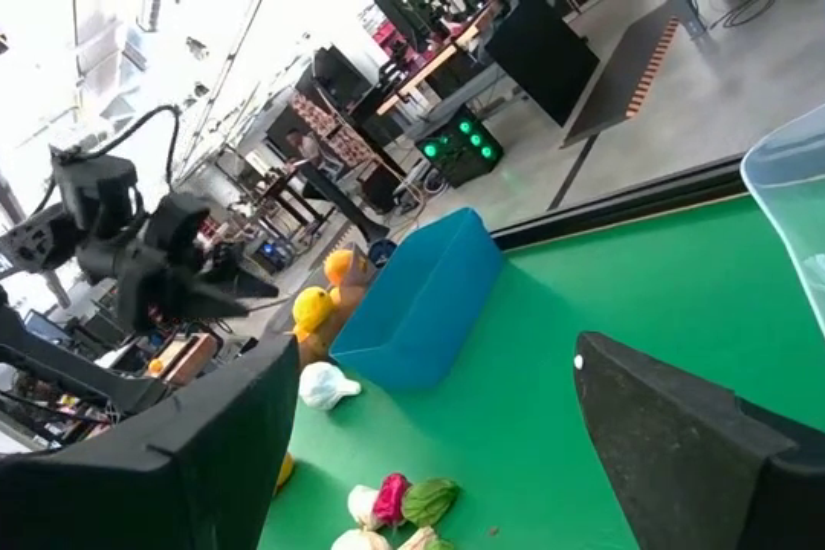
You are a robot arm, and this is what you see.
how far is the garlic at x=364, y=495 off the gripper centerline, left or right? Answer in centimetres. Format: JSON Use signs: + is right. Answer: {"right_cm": -3.1}
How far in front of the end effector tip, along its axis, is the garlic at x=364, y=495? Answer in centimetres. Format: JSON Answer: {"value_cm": 18.8}
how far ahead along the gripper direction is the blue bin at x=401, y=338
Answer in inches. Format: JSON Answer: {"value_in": 11.2}
